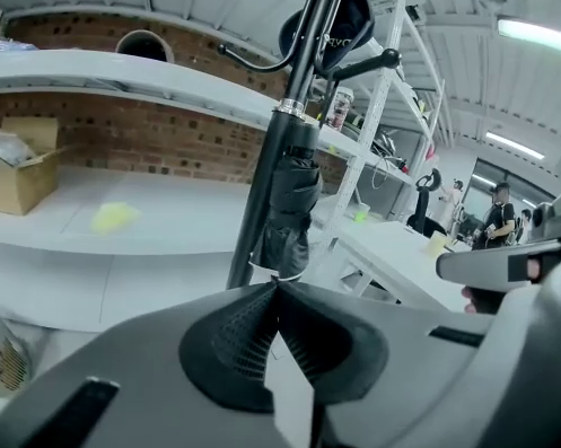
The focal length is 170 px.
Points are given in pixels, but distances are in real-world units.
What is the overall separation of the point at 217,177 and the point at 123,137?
1.961ft

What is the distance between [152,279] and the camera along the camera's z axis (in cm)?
71.1

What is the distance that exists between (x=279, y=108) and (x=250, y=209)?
16.3 centimetres

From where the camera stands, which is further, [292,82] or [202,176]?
[202,176]

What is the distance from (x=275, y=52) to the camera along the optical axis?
26.60 inches

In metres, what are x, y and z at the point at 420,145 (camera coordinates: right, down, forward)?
(1.265, -0.660, 1.180)

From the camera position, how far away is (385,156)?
2.981 feet

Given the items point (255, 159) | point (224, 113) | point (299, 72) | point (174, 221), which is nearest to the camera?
point (299, 72)

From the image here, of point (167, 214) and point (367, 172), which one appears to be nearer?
point (167, 214)

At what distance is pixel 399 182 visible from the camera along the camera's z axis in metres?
1.42

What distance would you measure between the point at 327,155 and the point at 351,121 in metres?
0.53

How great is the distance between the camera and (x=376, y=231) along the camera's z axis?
1.809 ft

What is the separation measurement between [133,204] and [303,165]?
0.63m

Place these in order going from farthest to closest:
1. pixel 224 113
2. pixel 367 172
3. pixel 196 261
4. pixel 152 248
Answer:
pixel 367 172
pixel 196 261
pixel 224 113
pixel 152 248

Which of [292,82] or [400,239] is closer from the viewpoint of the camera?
[292,82]

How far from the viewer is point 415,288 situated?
1.018 ft

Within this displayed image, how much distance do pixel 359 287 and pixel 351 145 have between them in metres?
0.82

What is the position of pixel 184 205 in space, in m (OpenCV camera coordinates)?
(-0.386, -0.065, 0.627)

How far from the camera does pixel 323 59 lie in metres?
0.19

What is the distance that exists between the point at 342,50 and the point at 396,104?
42.12 inches

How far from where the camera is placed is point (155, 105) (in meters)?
0.62

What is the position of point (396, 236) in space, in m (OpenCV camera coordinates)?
(0.432, 0.056, 0.576)

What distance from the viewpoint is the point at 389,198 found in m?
1.50
